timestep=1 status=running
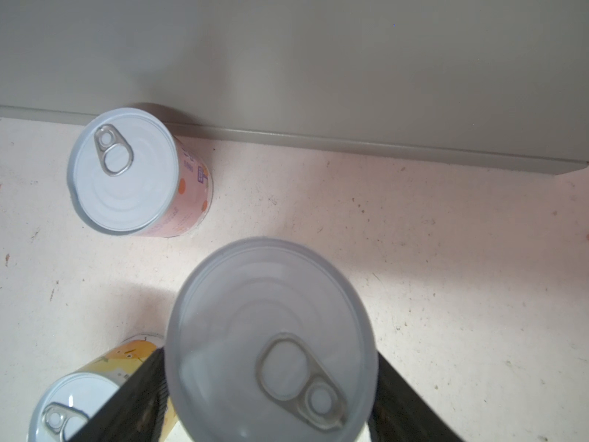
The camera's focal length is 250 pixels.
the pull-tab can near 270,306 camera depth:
3.4 in
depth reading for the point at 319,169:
8.0 in
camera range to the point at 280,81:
4.9 in
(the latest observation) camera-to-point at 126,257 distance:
7.8 in
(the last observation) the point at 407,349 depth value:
7.6 in
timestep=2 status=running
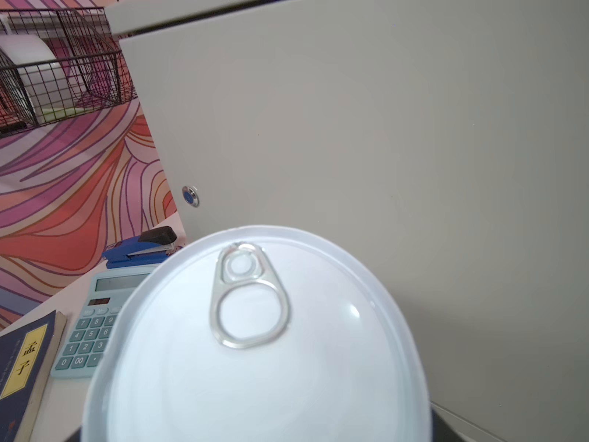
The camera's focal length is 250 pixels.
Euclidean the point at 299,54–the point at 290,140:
2.1 in
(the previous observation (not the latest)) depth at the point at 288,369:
3.2 in
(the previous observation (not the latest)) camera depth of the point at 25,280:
7.7 in
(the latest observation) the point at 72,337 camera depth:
12.3 in
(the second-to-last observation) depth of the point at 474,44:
3.7 in
